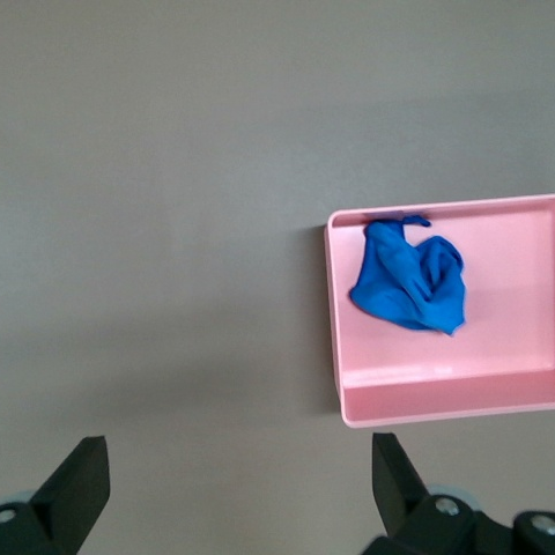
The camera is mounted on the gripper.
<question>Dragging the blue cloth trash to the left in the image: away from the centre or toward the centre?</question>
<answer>Toward the centre</answer>
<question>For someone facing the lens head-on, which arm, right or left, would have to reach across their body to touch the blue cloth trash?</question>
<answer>Right</answer>
